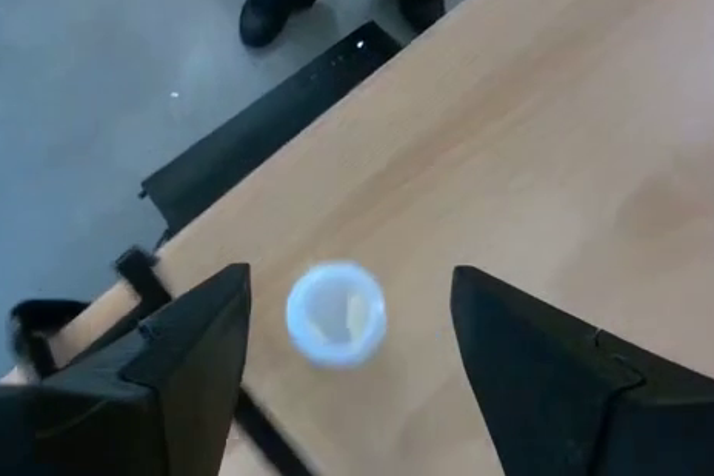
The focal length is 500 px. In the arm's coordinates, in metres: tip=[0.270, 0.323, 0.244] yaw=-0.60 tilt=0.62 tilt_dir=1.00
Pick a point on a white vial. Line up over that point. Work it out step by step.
White vial: pixel (334, 308)
Spot straight below the gripper: (346, 315)
Offset right in the image ≈ -0.005 m
Offset up in the image ≈ 0.002 m
Image right, in the arm's axes = (cos(yaw), sin(yaw)) = (cos(-0.60), sin(-0.60)) = (0.825, -0.565)
Image up, in the arm's axes = (-sin(yaw), cos(yaw)) = (0.565, 0.825)
Move = offset right × image right + offset up × image up = -0.005 × (0.825, -0.565) + 0.002 × (0.565, 0.825) = (-0.003, 0.004) m
Target = tip + move = (0.270, 0.323) + (-0.003, 0.004) = (0.267, 0.327) m
Length of the move = √((-0.003)² + 0.004²) = 0.005 m
Lined up already (within 0.02 m)? 0.005 < 0.02, so yes
